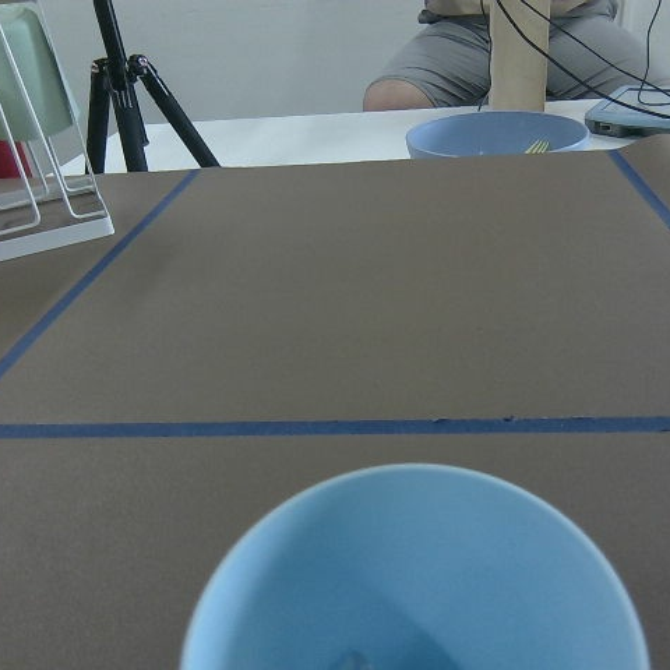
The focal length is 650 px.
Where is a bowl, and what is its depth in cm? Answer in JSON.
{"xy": [480, 133], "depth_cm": 78.5}
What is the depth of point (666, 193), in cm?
50.3
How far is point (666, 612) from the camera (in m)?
0.20
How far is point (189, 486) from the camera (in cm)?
26.5
